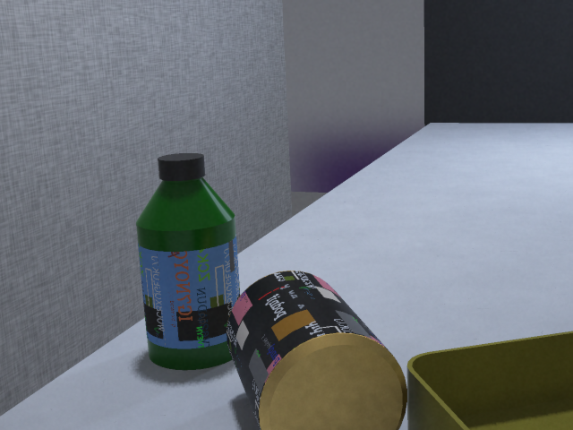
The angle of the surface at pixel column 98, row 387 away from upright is 90 deg.
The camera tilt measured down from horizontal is 14 deg.
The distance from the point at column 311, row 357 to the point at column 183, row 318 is 6.2 inches.
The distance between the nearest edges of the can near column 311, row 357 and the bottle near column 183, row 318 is 1.5 inches.
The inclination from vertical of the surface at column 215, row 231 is 0 deg.
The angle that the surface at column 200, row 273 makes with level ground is 90 deg.
